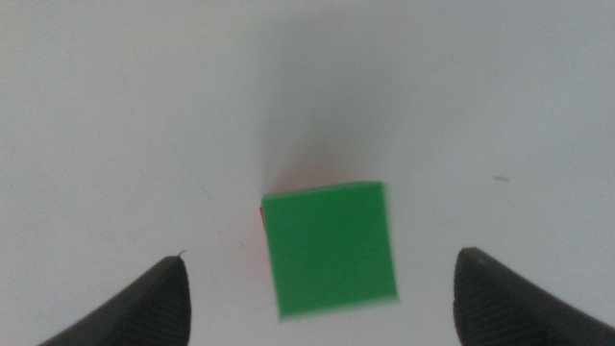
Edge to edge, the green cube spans 4.7 centimetres.
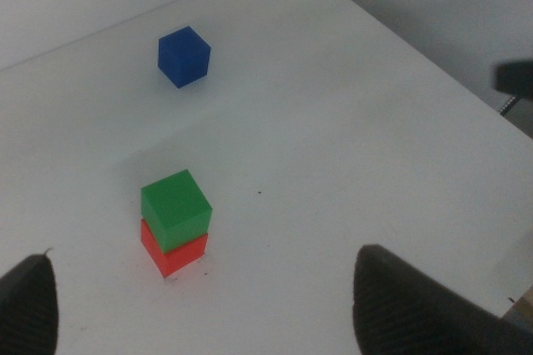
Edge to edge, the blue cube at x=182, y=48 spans 7.4 centimetres.
